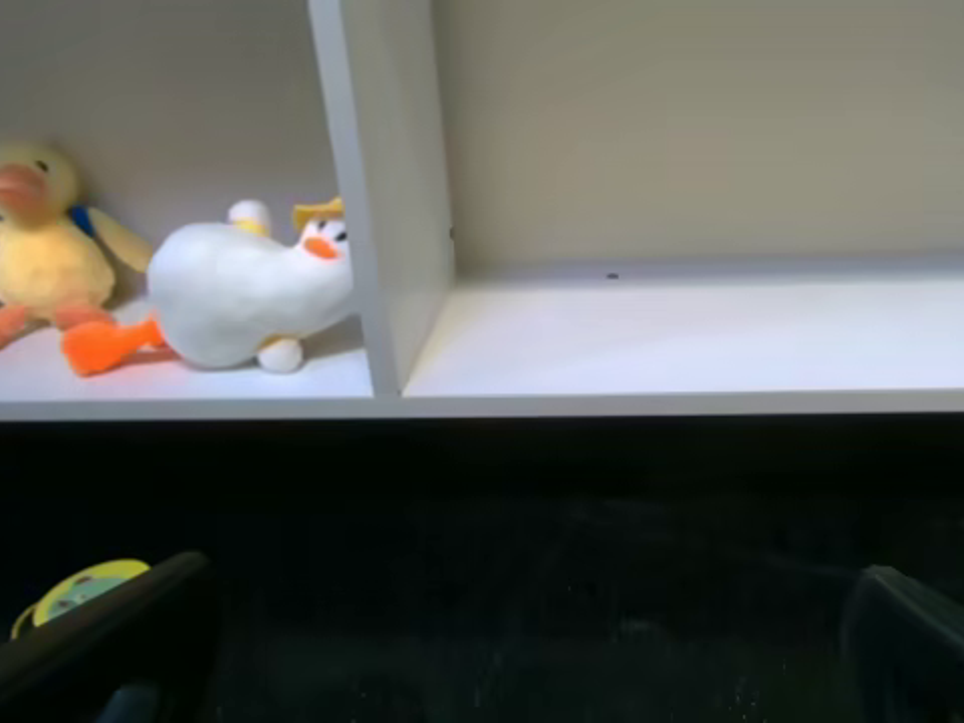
The yellow plush duck seen at (49, 268), left or right of the fingertips, and how much?
0.303 meters to the left

What lateral offset separates the white plush duck seen at (250, 292) from the gripper's fingertips?
0.143 meters to the left

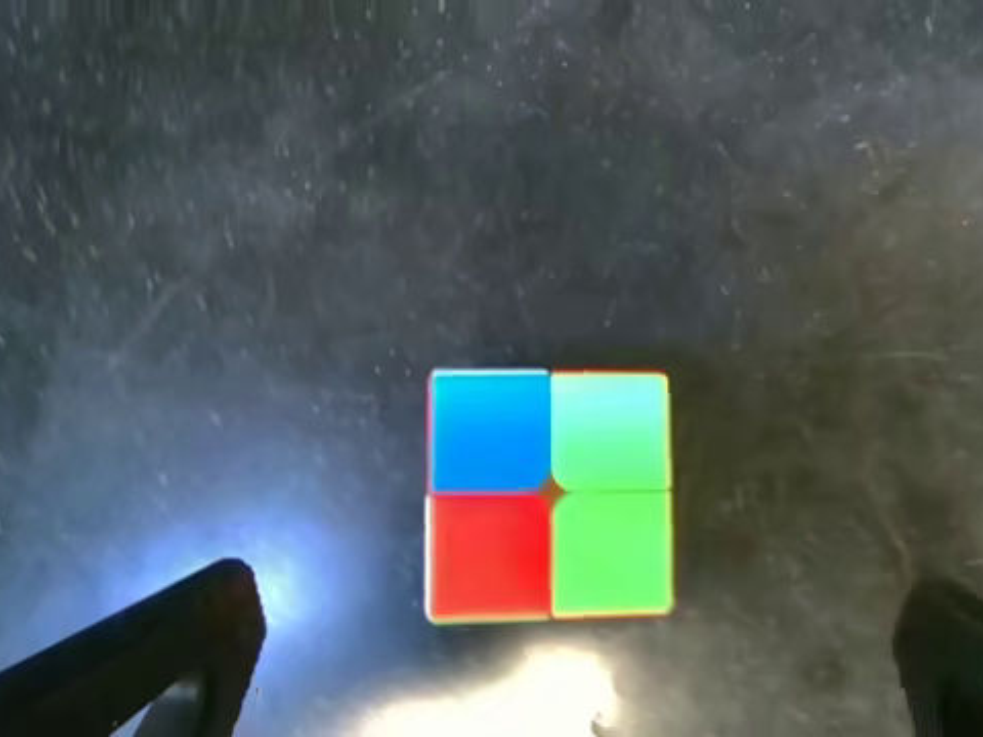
The colour cube seen at (549, 545), left or right of the fingertips, and how much?
0.007 meters to the left

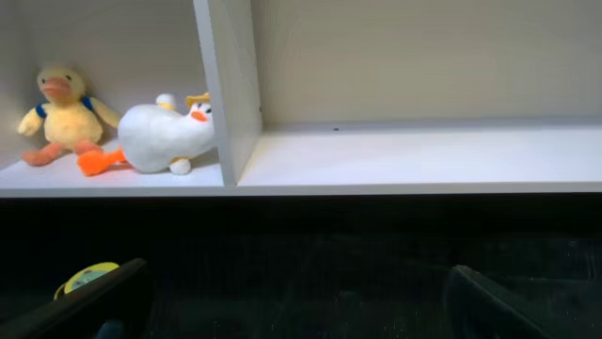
The yellow plush duck seen at (68, 117), left or right of the fingertips, and how much?
0.307 meters to the left

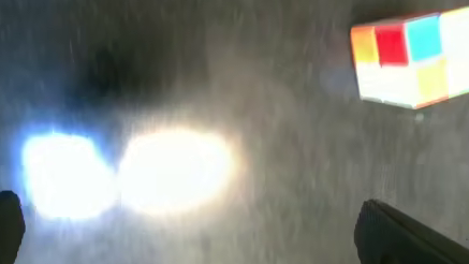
The colour cube seen at (416, 54), left or right of the fingertips, and how much?
0.132 meters to the right

